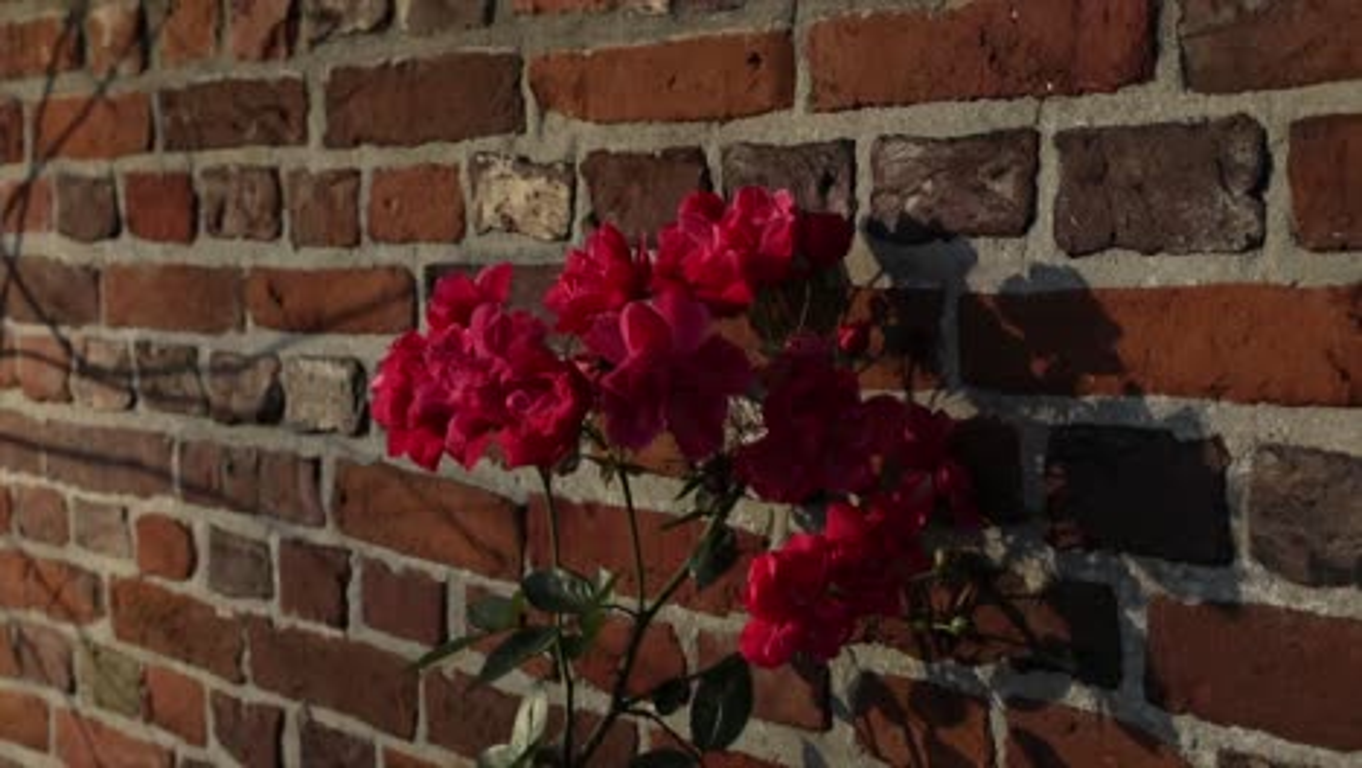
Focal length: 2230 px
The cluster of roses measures 0.3 m across.
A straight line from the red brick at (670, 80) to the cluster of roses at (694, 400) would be 0.3 m long.
